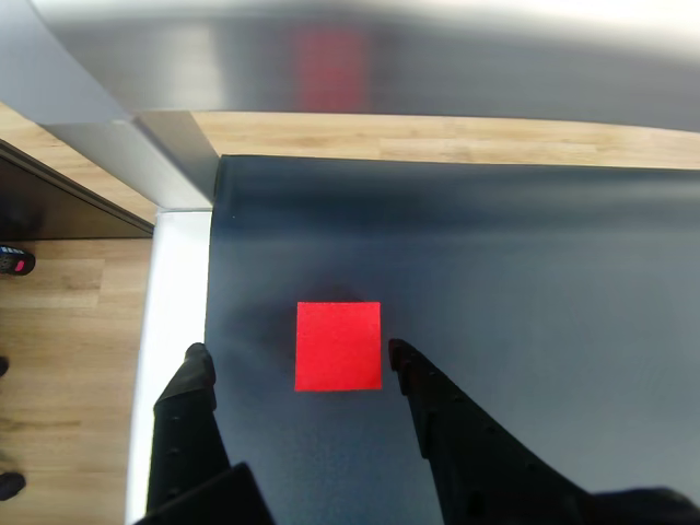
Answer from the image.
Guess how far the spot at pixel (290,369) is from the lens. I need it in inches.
8.1 in
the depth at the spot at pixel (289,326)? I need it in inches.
8.4 in
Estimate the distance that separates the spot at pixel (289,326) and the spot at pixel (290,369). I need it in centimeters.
1.9 cm
